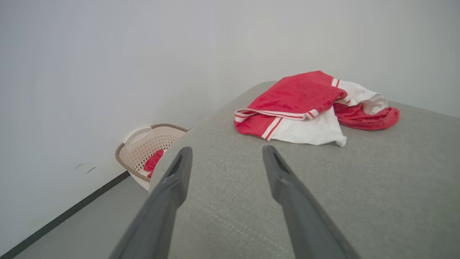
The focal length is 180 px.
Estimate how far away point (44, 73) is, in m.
0.48
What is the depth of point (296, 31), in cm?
63.7
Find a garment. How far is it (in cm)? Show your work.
Location: (289, 115)
Endpoints: (252, 102), (398, 114)
Size in pixels = sqrt((398 - 252)**2 + (114 - 102)**2) = 146 px
True size ~ 27.8 cm
Distance = focal length * true size / size in pixels = 180 * 27.8 / 146 = 34.3 cm
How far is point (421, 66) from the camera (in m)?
0.48
